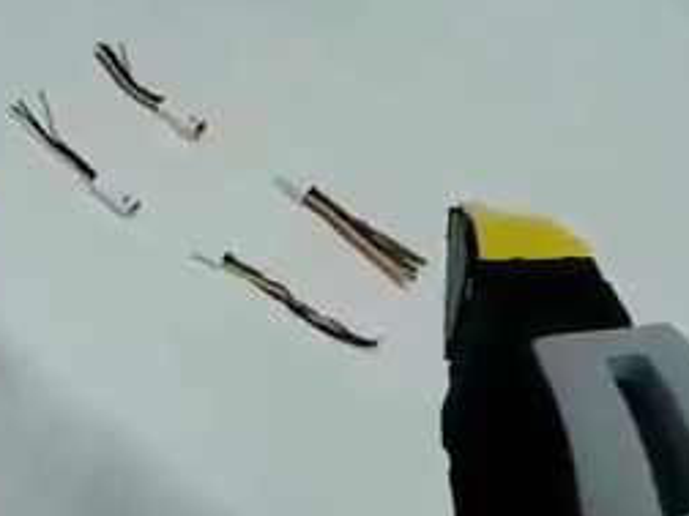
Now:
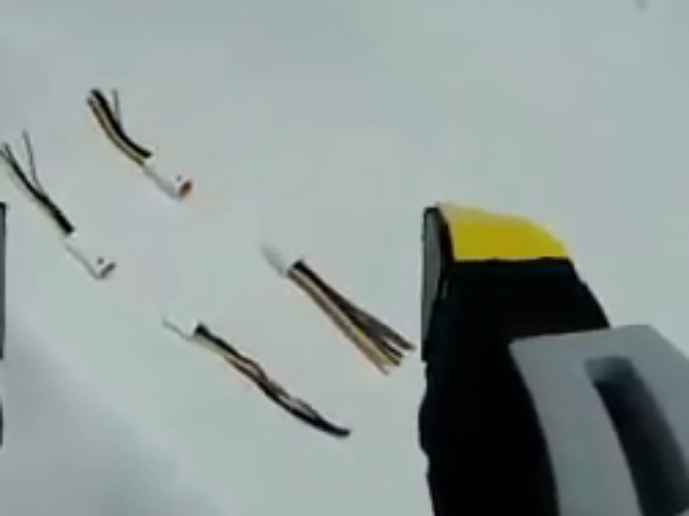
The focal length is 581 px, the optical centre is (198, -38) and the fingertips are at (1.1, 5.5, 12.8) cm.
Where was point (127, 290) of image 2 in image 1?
[153, 226]
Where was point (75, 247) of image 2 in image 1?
[99, 189]
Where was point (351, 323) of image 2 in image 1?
[368, 244]
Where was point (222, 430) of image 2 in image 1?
[252, 352]
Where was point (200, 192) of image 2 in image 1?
[213, 131]
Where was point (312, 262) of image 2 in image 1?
[325, 189]
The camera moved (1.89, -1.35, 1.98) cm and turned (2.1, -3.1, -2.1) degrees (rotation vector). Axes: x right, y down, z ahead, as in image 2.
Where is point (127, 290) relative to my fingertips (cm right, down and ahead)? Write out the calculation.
Match in image 1: (153, 226)
Lens distortion: too large to triangulate
Estimated depth ≈ 22.6 cm
Right of the camera ≈ -3.2 cm
Down from the camera ≈ 14.5 cm
Offset = (right, down, depth) − fingertips = (-3.2, 14.5, 22.6) − (1.1, 5.5, 12.8) = (-4.3, 9.0, 9.8) cm
Between the fingers? no
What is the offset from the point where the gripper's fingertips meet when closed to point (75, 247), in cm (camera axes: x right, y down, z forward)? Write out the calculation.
Match in image 1: (99, 189)
Lens distortion: too large to triangulate
Estimated depth ≈ 24.5 cm
Right of the camera ≈ -5.8 cm
Down from the camera ≈ 13.4 cm
Offset = (right, down, depth) − fingertips = (-5.8, 13.4, 24.5) − (1.1, 5.5, 12.8) = (-6.9, 7.9, 11.7) cm
Between the fingers? no
